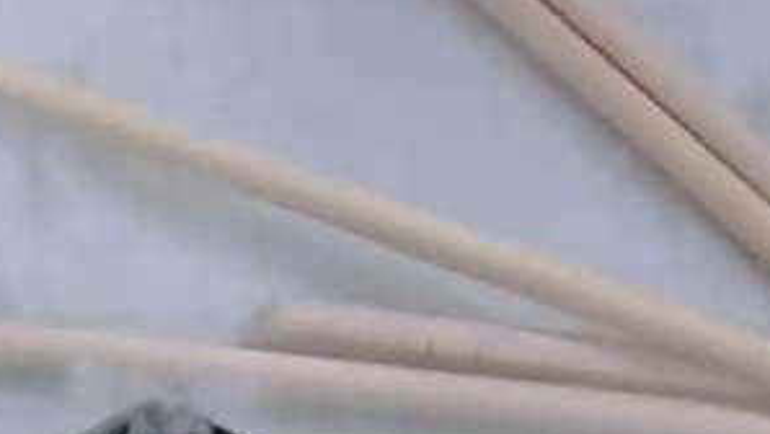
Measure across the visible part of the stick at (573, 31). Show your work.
Physical size: about 1.1 cm
Edge pixels: (546, 63), (601, 1)
Size in pixels = sqrt((601 - 546)^2 + (63 - 1)^2) = 83 px
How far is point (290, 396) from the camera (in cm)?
14.1
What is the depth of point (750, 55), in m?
0.153
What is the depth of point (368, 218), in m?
0.147
